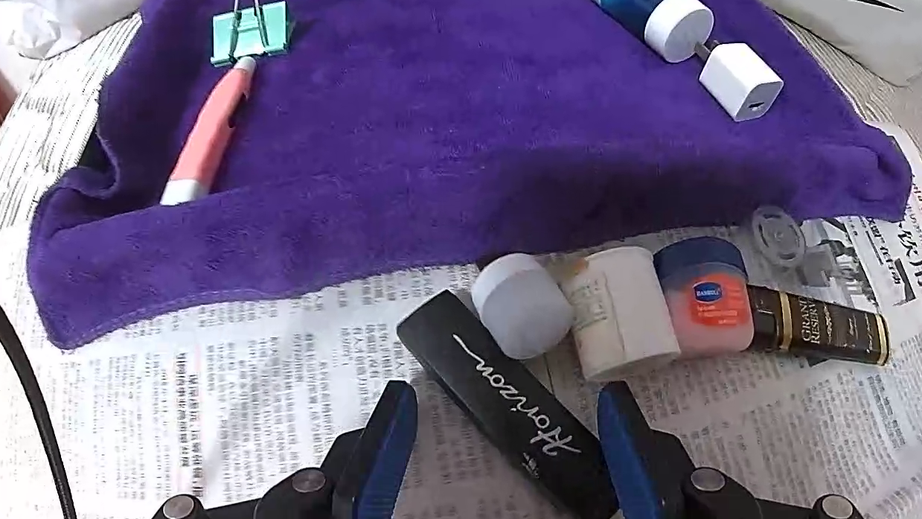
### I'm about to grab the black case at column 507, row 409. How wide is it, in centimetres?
2.1

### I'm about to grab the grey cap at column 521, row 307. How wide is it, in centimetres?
2.3

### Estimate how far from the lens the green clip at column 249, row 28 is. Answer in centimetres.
17.3

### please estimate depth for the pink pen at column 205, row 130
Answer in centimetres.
14.5

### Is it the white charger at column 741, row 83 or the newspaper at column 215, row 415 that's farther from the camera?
white charger

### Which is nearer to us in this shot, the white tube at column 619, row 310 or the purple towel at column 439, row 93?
white tube

